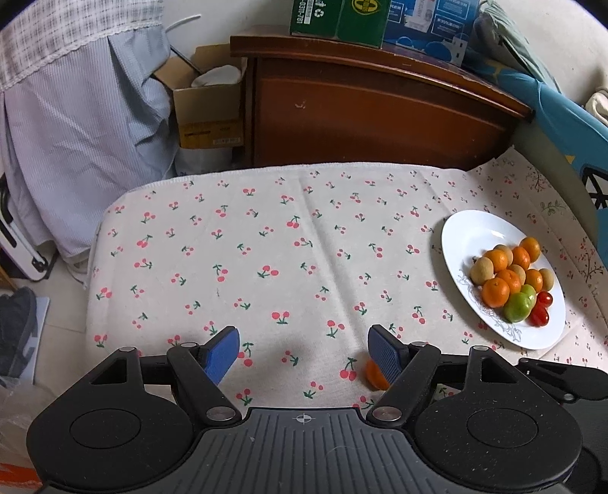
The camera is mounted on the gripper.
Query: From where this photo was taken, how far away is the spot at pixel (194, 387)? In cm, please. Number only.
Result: 7.3
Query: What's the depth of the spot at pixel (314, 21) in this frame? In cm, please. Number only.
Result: 24.5
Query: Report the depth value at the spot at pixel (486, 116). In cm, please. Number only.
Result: 34.8
